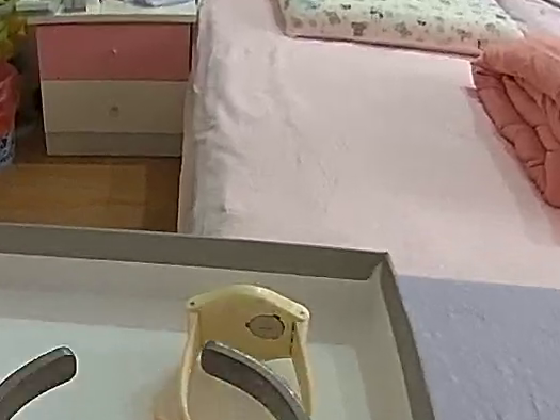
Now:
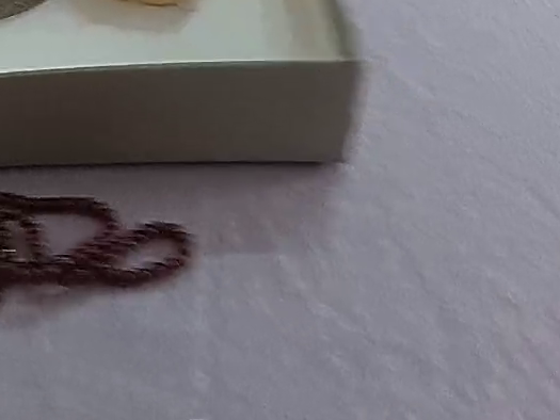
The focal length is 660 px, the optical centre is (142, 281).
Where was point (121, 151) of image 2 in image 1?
out of view
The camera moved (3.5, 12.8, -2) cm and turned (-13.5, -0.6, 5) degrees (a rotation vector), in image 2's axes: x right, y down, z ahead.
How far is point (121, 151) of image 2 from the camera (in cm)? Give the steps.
Match in image 1: out of view, so can't triangulate
Depth: about 18.1 cm
